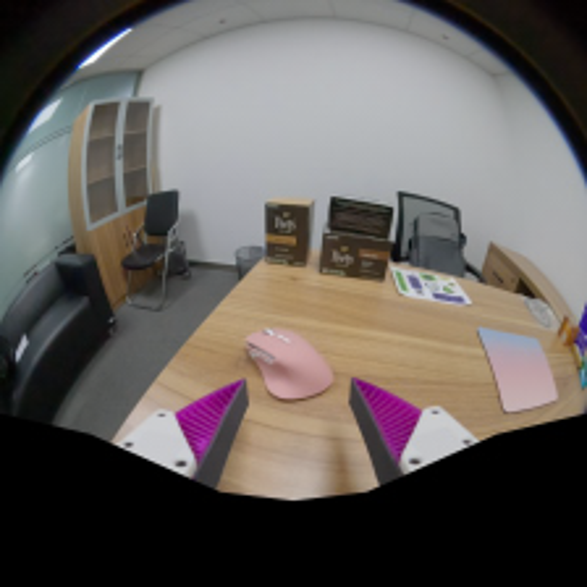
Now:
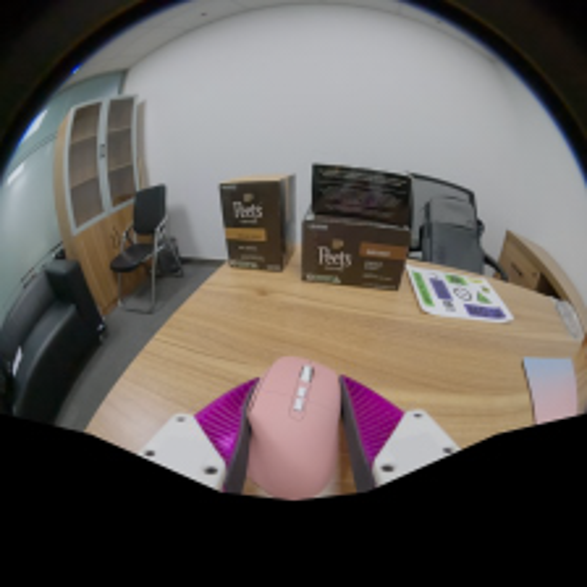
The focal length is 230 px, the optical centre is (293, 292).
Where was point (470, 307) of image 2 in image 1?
[436, 294]
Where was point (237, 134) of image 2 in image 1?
[248, 148]
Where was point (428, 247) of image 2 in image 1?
[415, 256]
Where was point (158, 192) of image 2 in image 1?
[171, 197]
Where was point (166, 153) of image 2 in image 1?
[179, 160]
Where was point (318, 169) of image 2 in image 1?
[334, 200]
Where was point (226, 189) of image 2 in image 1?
[270, 207]
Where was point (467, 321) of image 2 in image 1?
[432, 302]
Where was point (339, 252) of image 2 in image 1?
[345, 255]
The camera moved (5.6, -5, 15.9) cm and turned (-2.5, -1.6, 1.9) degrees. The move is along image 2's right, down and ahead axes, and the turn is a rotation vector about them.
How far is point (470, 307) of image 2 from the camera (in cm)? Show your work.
Match in image 1: (436, 294)
Lens distortion: too large to triangulate
Estimated depth ~ 28.3 cm
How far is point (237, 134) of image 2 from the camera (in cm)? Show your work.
Match in image 1: (248, 148)
Lens distortion: too large to triangulate
Estimated depth ~ 133.0 cm
